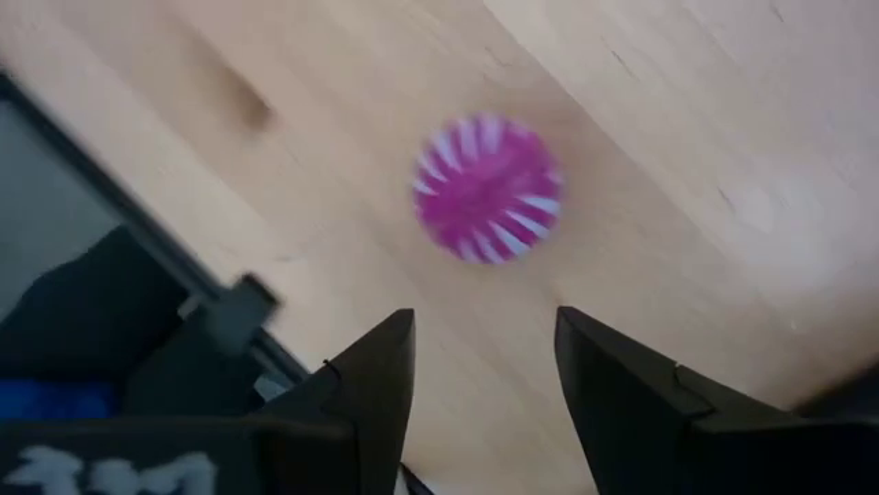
how far the magenta ball from gripper fingers
(Unit: centimetres) Round it. Number only.
6
